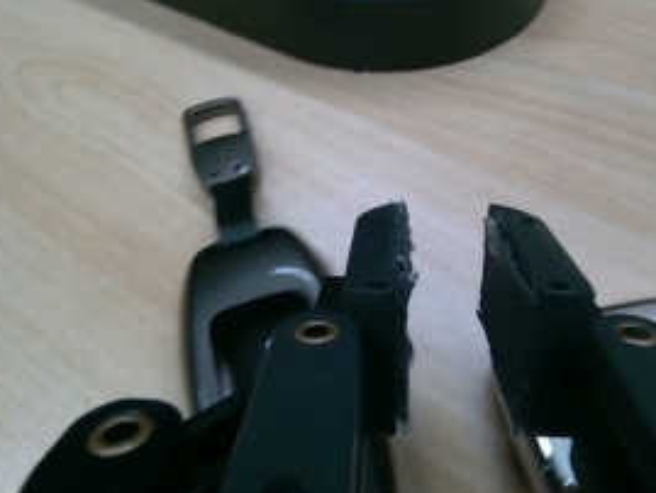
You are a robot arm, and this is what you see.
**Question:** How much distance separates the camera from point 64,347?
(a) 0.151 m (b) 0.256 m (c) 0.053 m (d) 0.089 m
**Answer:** (a)

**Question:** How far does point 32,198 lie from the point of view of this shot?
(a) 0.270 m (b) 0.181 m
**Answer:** (b)

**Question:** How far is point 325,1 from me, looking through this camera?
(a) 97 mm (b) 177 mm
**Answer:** (b)

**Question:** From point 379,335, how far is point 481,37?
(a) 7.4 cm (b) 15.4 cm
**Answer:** (b)

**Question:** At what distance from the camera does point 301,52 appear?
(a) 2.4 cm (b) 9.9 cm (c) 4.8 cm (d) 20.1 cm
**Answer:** (d)

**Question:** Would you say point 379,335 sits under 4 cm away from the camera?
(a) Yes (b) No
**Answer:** (b)

